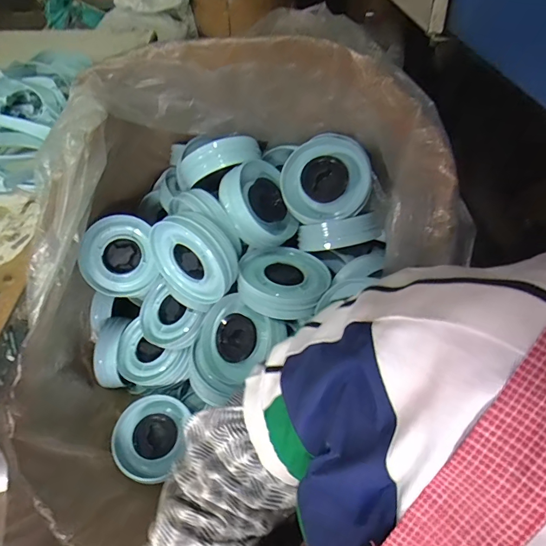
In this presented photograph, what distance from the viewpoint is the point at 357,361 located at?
0.605 ft

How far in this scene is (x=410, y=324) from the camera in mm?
176

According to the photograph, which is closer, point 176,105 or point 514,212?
point 176,105

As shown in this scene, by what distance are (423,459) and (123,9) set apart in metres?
2.871

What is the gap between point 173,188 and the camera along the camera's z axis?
2.401 feet

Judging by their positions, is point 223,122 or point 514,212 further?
point 514,212

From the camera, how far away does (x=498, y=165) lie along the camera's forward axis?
1.177m

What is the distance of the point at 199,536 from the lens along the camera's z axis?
12.27 inches

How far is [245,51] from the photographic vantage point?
1.774 feet

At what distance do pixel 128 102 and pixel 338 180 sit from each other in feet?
1.073

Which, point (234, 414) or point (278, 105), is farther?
point (278, 105)

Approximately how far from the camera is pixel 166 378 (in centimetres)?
69.9

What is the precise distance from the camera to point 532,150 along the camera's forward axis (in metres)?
1.114

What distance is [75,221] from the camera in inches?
20.64

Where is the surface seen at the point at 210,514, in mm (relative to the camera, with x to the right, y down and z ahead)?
(-51, 197, 316)

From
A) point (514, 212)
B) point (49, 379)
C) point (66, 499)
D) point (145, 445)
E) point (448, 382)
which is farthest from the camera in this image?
point (514, 212)

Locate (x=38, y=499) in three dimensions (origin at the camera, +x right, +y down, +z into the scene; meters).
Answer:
(-0.301, 0.291, 0.499)

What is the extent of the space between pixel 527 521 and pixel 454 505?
27 mm

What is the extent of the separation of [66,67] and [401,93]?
819mm

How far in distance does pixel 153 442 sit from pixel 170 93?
1.821 feet

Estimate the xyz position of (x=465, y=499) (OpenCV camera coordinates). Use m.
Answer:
(0.081, 0.095, 0.163)

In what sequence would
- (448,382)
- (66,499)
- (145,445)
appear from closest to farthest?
(448,382), (66,499), (145,445)

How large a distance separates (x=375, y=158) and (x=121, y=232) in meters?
0.435
